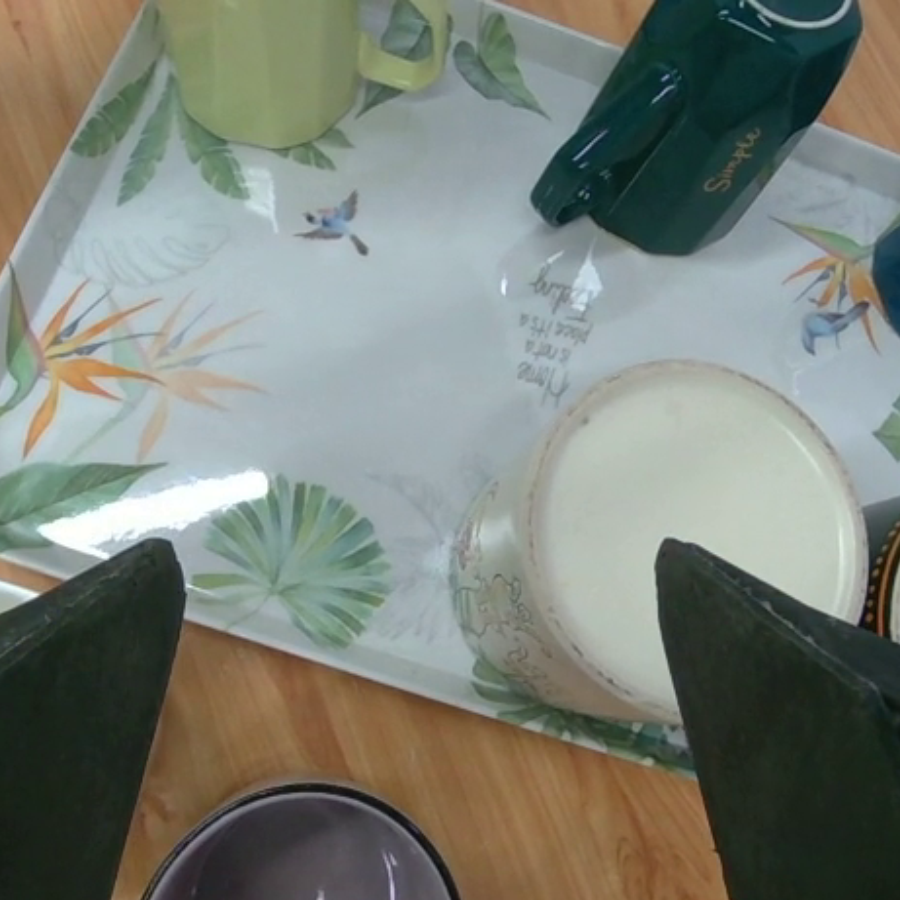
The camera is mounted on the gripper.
### Estimate the position of the dark green mug with respect to the gripper's fingertips: three numbers x, y, z in m, camera axes x right, y up, z backward.
0.111, 0.155, -0.139

